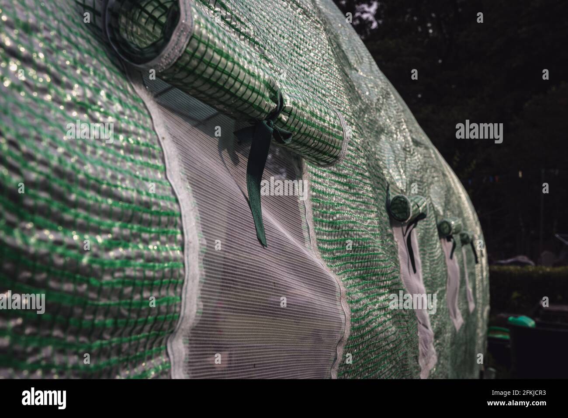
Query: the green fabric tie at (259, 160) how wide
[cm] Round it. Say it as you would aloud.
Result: two centimetres
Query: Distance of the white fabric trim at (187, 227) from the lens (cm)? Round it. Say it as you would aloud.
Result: eighty-one centimetres
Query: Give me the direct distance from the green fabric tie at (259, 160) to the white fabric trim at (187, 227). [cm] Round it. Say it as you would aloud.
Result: seventeen centimetres
